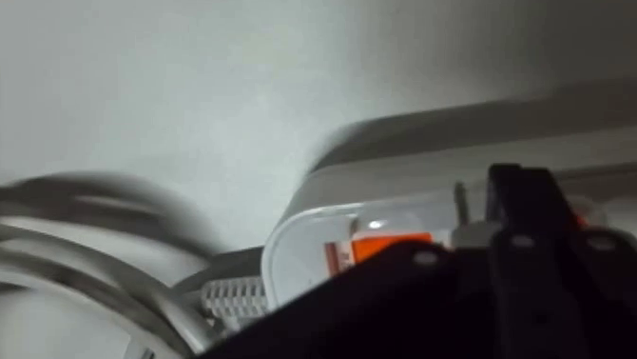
Q: nearer the camera? pixel x=45, y=223 or pixel x=237, y=337
A: pixel x=237, y=337
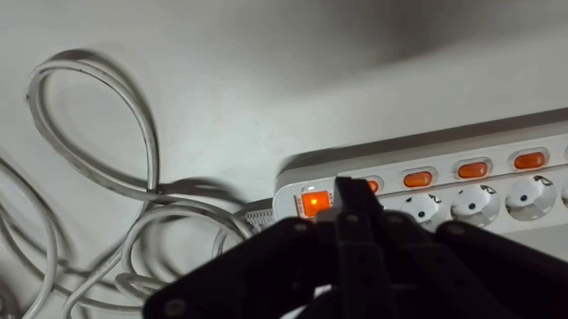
Q: nearer the camera? pixel x=529, y=53 or pixel x=16, y=313
A: pixel x=529, y=53
